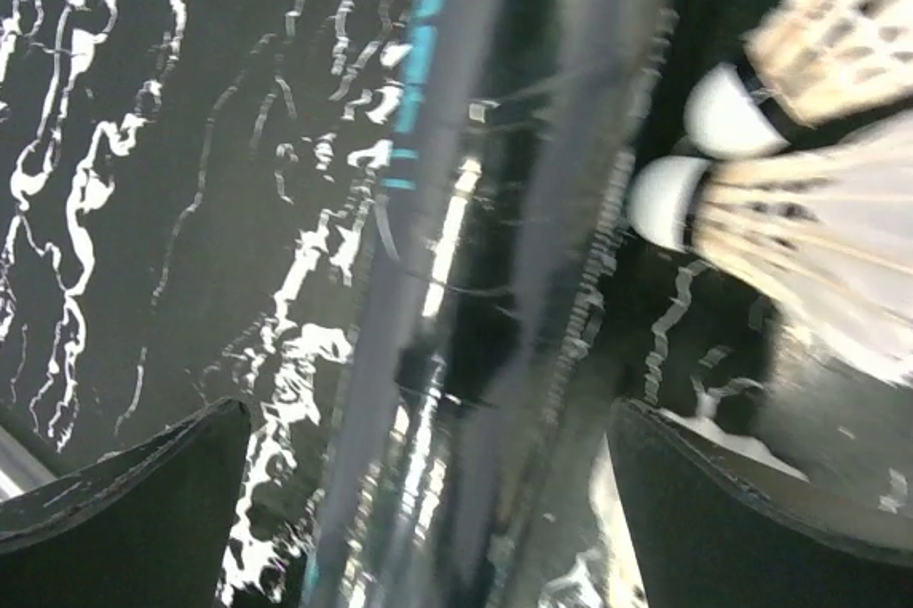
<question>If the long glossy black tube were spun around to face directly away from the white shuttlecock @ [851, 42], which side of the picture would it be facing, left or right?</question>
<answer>Left.</answer>
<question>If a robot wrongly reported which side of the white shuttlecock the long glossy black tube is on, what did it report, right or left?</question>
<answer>Right.</answer>
